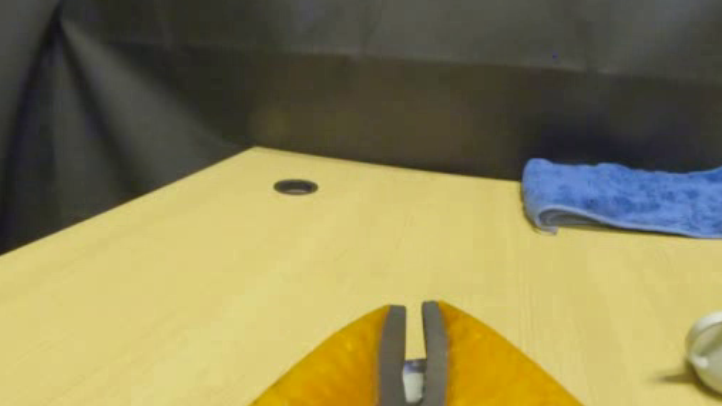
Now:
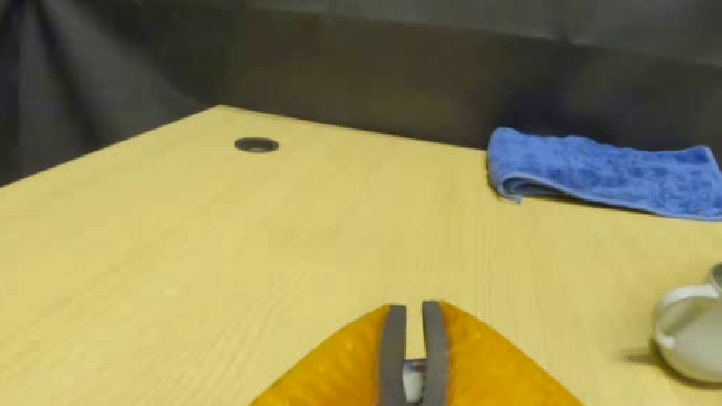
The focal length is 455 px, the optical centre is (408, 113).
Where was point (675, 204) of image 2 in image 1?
[708, 225]
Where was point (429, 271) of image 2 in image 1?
[473, 307]
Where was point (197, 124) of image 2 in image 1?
[234, 168]
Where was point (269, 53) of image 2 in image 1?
[302, 93]
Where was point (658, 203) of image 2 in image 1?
[691, 225]
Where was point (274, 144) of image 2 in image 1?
[312, 185]
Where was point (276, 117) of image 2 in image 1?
[313, 158]
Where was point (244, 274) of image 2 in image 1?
[295, 317]
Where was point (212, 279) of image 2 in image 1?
[265, 324]
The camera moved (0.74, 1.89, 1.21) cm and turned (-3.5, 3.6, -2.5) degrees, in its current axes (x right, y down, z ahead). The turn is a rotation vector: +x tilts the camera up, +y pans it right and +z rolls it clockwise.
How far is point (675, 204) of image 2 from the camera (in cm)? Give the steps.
Same point in image 1: (708, 225)
Lens distortion: too large to triangulate
Depth ≈ 50.3 cm
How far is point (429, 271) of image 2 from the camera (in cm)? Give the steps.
Same point in image 1: (473, 307)
Lens distortion: too large to triangulate
Depth ≈ 33.9 cm
